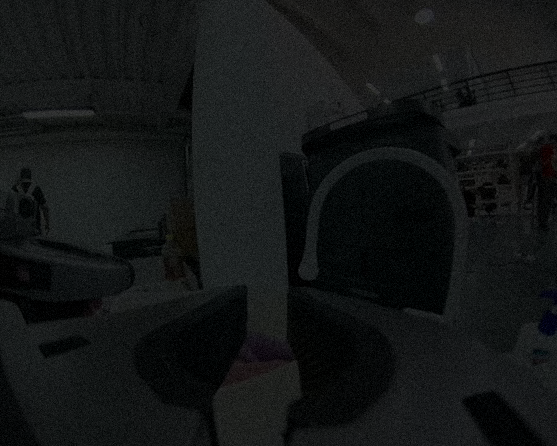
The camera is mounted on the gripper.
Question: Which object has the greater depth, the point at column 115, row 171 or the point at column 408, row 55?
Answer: the point at column 408, row 55

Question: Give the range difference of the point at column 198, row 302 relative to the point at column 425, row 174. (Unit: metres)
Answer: -0.35m

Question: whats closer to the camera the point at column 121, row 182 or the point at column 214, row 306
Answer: the point at column 214, row 306

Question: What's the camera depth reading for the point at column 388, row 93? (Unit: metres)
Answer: 4.14m

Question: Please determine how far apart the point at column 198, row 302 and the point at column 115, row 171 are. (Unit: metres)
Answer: 4.21m

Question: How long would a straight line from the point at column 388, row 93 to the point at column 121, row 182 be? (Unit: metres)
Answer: 7.06m

